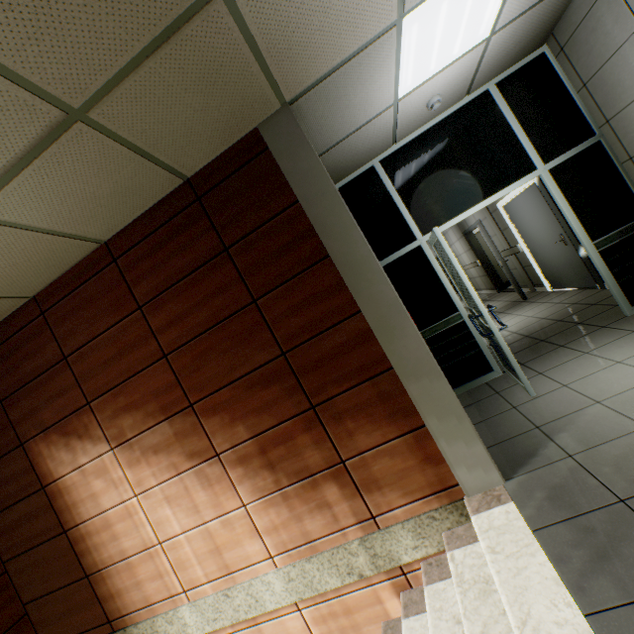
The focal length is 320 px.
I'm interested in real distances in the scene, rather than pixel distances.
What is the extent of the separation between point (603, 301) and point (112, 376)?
636 cm

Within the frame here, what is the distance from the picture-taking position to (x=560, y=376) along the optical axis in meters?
3.28

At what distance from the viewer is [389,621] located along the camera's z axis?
2.56 meters

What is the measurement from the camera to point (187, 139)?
90.0 inches

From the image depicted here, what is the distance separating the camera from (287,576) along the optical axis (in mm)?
2717

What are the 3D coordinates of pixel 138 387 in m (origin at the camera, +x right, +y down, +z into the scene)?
(-1.67, 0.66, 2.96)

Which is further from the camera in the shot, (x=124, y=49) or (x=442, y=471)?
(x=442, y=471)

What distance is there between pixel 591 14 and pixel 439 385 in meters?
3.98

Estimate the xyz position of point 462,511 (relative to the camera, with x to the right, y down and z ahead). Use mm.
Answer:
(1088, 1460, 2377)

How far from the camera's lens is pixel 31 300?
3158 millimetres

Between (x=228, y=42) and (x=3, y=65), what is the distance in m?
1.06

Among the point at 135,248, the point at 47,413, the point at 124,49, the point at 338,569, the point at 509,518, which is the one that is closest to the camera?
the point at 124,49

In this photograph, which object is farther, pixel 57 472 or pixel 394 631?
pixel 57 472

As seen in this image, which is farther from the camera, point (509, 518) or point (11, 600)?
point (11, 600)

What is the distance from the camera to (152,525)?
3.02 metres

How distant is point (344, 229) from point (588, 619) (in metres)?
2.42

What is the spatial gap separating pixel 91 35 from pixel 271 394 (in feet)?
7.82

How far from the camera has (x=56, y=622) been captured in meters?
3.36

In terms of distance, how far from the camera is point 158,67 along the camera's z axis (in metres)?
1.72

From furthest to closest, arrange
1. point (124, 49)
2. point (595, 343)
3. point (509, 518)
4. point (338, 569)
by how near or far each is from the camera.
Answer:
1. point (595, 343)
2. point (338, 569)
3. point (509, 518)
4. point (124, 49)

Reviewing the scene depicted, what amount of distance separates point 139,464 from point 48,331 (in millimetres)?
1593

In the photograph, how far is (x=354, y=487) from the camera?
8.45 feet

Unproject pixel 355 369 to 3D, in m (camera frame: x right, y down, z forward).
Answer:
(0.30, 0.42, 2.51)
